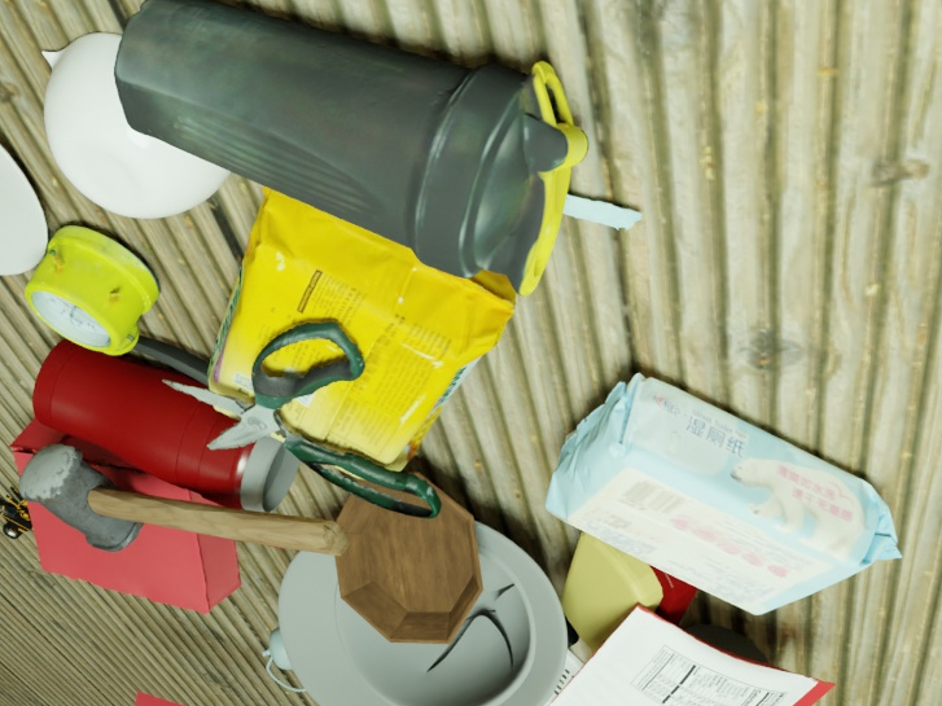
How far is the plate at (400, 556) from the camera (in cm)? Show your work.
Edges: (440, 489), (440, 643)
Physical size across the line of sight: about 11.2 cm
Apparent size = 643 - 489 = 154 px
Focal length: about 1190 px
Distance from the camera = focal length * physical size / apparent size = 1190 * 11.2 / 154 = 86.5 cm
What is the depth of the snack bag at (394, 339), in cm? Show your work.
Edges: (247, 243), (499, 340)
Physical size across the line of sight: about 16.7 cm
Apparent size = sqrt((499 - 247)^2 + (340 - 243)^2) = 270 px
Distance from the camera = focal length * physical size / apparent size = 1190 * 16.7 / 270 = 73.6 cm
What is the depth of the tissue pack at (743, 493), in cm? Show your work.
Edges: (597, 407), (898, 558)
Physical size across the line of sight: about 19.9 cm
Apparent size = sqrt((898 - 597)^2 + (558 - 407)^2) = 337 px
Distance from the camera = focal length * physical size / apparent size = 1190 * 19.9 / 337 = 70.3 cm
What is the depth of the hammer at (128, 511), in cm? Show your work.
Edges: (26, 466), (339, 555)
Physical size across the line of sight: about 23.9 cm
Apparent size = sqrt((339 - 26)^2 + (555 - 466)^2) = 325 px
Distance from the camera = focal length * physical size / apparent size = 1190 * 23.9 / 325 = 87.5 cm
